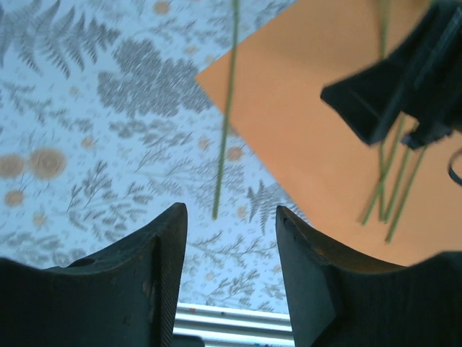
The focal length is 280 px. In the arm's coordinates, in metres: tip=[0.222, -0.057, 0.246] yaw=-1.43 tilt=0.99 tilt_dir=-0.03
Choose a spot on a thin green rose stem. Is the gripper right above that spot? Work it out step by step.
Thin green rose stem: at (233, 52)
Going straight down, the gripper lands at: (189, 205)
Error right in the image ≈ 0.057 m
Error up in the image ≈ 0.215 m
Image right, in the arm's axes = (cos(yaw), sin(yaw)) = (cos(-1.43), sin(-1.43)) = (0.140, -0.990)
Image up, in the arm's axes = (-sin(yaw), cos(yaw)) = (0.990, 0.140)
Move = error right * image right + error up * image up = 0.057 * (0.140, -0.990) + 0.215 * (0.990, 0.140) = (0.221, -0.026) m
Goal = tip + move = (0.222, -0.057) + (0.221, -0.026) = (0.443, -0.083) m
Distance to move = sqrt(0.221^2 + (-0.026)^2) = 0.223 m
Lined up (within 0.02 m)? 0.223 >= 0.02, so no
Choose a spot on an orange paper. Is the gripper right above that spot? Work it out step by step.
Orange paper: at (321, 41)
Going straight down, the gripper lands at: (189, 205)
Error right in the image ≈ 0.195 m
Error up in the image ≈ 0.248 m
Image right, in the arm's axes = (cos(yaw), sin(yaw)) = (cos(-1.43), sin(-1.43)) = (0.140, -0.990)
Image up, in the arm's axes = (-sin(yaw), cos(yaw)) = (0.990, 0.140)
Move = error right * image right + error up * image up = 0.195 * (0.140, -0.990) + 0.248 * (0.990, 0.140) = (0.273, -0.158) m
Goal = tip + move = (0.222, -0.057) + (0.273, -0.158) = (0.495, -0.215) m
Distance to move = sqrt(0.273^2 + (-0.158)^2) = 0.315 m
Lined up (within 0.02 m)? 0.315 >= 0.02, so no
